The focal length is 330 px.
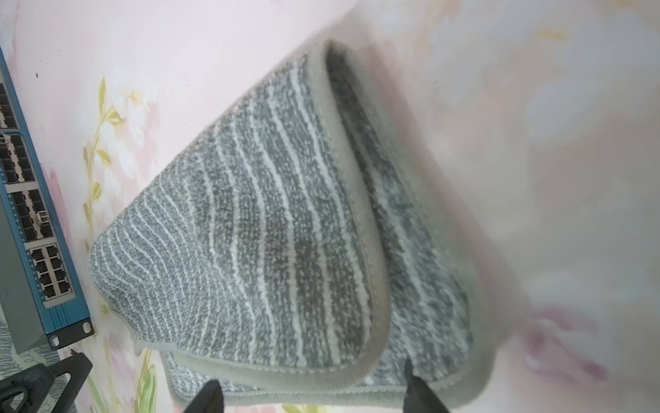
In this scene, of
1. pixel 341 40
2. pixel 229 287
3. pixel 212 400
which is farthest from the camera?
pixel 229 287

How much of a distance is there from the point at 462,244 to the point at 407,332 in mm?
36

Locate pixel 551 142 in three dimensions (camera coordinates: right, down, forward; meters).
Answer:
(0.063, -0.017, 0.098)

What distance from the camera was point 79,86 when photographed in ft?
0.911

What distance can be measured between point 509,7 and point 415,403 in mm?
107

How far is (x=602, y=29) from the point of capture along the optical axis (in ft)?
0.291

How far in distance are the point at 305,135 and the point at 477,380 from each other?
10.1 cm

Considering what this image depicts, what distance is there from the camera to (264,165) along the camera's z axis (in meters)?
0.135

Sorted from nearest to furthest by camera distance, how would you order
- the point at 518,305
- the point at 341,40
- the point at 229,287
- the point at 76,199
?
the point at 518,305, the point at 341,40, the point at 229,287, the point at 76,199

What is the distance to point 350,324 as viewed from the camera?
12.6 cm

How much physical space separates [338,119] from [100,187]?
0.274 metres

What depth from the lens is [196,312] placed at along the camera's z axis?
18.7 cm

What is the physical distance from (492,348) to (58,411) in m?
0.298

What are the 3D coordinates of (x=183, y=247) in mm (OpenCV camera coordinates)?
(-88, 23, 190)

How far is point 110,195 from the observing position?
28.1cm

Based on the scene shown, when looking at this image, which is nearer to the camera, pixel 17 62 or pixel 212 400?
pixel 212 400

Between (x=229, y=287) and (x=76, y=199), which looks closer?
(x=229, y=287)

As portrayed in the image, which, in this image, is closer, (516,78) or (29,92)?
(516,78)

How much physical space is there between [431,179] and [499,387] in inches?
2.80

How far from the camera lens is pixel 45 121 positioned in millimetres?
346

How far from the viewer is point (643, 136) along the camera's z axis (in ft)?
0.287

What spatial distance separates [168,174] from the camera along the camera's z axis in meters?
0.181

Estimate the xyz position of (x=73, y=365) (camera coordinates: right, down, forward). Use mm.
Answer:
(-201, 116, 244)
